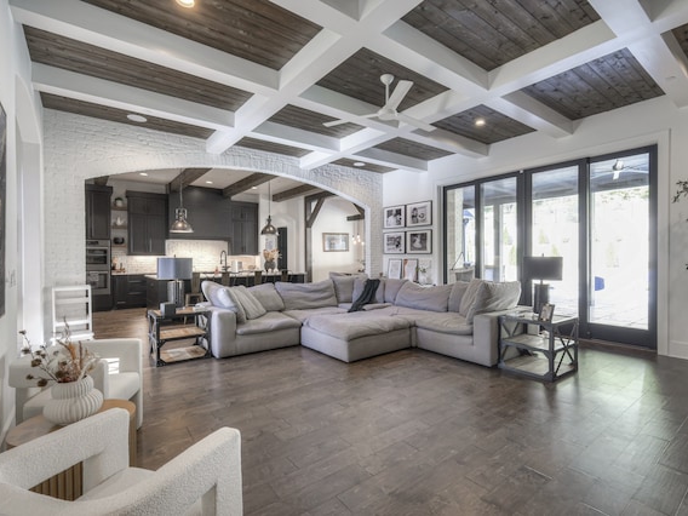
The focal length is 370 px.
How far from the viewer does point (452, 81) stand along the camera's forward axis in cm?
350

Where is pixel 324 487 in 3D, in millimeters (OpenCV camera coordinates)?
(-105, 1249, 1999)

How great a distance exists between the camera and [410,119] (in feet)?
13.0

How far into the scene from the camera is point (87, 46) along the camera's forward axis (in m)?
3.33

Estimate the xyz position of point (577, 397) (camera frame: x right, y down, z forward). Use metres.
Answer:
(2.03, 1.22, 3.10)

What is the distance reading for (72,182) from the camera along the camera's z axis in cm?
472

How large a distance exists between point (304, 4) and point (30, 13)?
1.91m

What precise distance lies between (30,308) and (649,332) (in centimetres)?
728

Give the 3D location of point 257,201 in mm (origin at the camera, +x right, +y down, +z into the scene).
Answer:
(-2537, -1664, 10945)

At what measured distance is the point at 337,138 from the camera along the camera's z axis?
577 centimetres

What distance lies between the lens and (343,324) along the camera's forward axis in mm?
4430

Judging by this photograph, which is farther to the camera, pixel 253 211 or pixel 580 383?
pixel 253 211

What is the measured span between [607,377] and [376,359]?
2409mm

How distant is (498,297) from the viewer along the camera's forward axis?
13.9 feet

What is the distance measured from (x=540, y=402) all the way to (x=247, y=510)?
8.02ft

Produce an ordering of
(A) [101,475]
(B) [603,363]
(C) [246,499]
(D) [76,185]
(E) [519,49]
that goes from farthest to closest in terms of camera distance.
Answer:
1. (D) [76,185]
2. (B) [603,363]
3. (E) [519,49]
4. (C) [246,499]
5. (A) [101,475]

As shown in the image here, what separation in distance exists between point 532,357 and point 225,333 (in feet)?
12.1

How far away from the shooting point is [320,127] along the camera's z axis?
5.31 meters

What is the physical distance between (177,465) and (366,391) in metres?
2.39

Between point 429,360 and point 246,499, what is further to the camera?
point 429,360

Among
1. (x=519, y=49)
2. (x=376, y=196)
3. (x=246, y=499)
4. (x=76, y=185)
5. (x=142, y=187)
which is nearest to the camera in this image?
(x=246, y=499)

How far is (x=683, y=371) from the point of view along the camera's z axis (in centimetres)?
368

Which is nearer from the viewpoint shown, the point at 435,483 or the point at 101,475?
the point at 101,475
